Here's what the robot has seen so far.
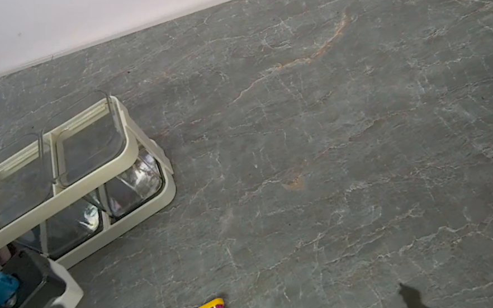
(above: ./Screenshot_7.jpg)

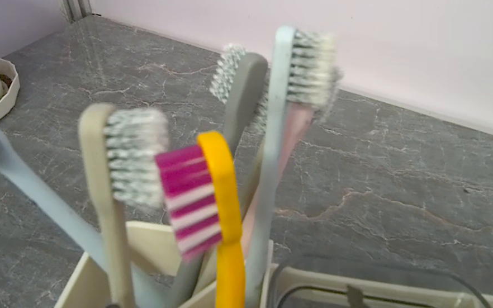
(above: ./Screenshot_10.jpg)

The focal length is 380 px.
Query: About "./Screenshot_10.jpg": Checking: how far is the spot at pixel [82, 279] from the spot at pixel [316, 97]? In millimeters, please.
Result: 110 millimeters
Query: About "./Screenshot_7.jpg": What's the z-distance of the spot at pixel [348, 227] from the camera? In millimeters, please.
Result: 347 millimeters
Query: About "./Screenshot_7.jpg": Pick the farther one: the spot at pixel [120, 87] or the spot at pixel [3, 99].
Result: the spot at pixel [3, 99]
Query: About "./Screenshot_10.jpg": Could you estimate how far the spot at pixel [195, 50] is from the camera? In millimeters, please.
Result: 493 millimeters
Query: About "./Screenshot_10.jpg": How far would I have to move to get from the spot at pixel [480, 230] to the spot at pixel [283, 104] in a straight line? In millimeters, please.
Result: 254 millimeters
